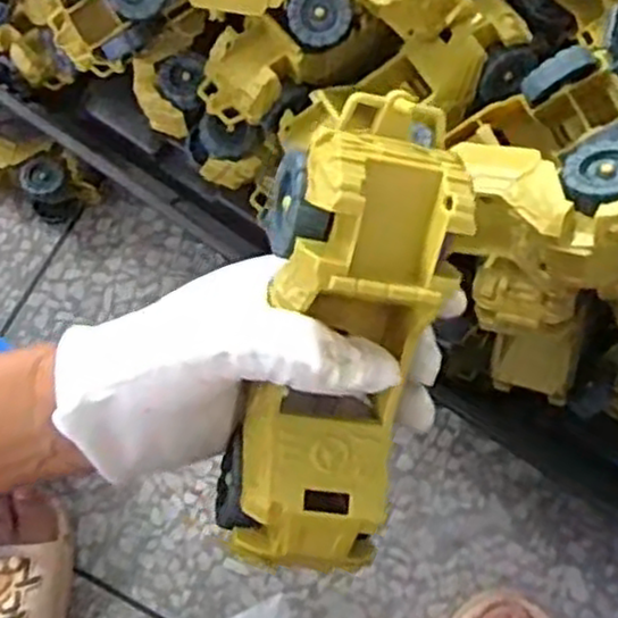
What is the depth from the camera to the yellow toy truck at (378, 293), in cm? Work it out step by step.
Edge pixels: (415, 96), (281, 565)
True span across the line of sight ~ 17.1 cm
Span in the image = sqrt((415 - 281)**2 + (565 - 96)**2) = 488 px
Focal length ~ 820 px
Depth = focal length * true span / span in the image = 820 * 17.1 / 488 = 28.7 cm
